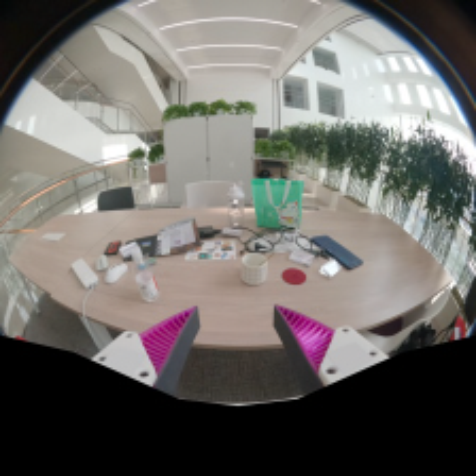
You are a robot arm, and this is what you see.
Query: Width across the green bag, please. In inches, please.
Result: The green bag: about 9.4 inches.
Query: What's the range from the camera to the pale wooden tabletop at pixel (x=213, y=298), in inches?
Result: The depth is 21.5 inches.
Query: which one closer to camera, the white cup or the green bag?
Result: Pretty sure it's the white cup.
